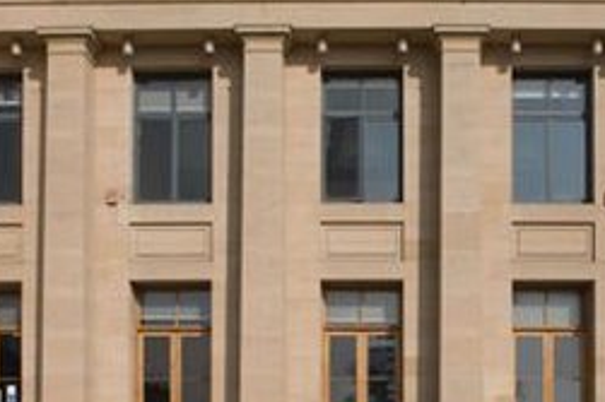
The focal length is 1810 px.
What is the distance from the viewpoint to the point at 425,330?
94.1 feet

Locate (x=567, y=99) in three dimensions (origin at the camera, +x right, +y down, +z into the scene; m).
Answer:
(4.28, -1.63, 29.12)

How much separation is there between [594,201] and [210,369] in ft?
21.7

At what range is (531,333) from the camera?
29.0 meters

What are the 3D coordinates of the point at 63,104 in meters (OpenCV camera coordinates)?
(-3.74, -1.51, 28.53)

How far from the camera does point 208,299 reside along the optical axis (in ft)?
95.4

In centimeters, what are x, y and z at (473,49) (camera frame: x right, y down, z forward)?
(268, -237, 2825)

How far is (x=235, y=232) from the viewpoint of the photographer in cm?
2880

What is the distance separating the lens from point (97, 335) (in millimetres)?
28769

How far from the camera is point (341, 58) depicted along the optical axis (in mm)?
28959

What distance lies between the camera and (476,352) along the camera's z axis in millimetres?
28065

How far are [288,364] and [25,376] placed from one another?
413cm

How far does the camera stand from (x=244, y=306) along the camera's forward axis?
28.2 m

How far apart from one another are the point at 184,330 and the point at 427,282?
3.96 m

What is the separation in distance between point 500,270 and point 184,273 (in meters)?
4.99

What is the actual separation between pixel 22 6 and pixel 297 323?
21.8ft

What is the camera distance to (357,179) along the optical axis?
29.2m

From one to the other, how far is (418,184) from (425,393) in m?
3.29
